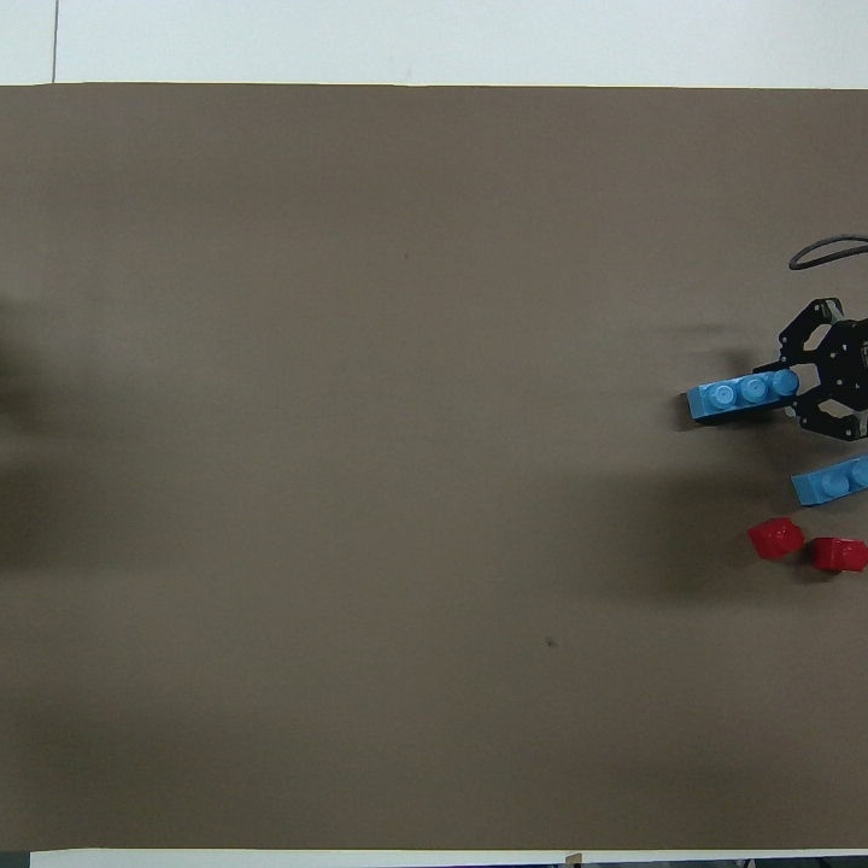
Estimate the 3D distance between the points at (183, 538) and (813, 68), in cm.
84.6
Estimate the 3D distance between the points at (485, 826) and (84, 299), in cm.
67.6
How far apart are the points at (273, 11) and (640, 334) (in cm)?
53.8
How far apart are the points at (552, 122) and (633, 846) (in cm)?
75.1
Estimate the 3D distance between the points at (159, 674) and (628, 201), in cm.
69.5
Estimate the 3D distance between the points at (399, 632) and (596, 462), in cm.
26.6
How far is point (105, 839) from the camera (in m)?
0.813
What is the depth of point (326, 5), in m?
0.917
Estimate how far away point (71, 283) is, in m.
0.876
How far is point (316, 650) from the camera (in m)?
0.835
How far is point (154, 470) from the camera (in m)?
0.854
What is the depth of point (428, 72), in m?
0.906
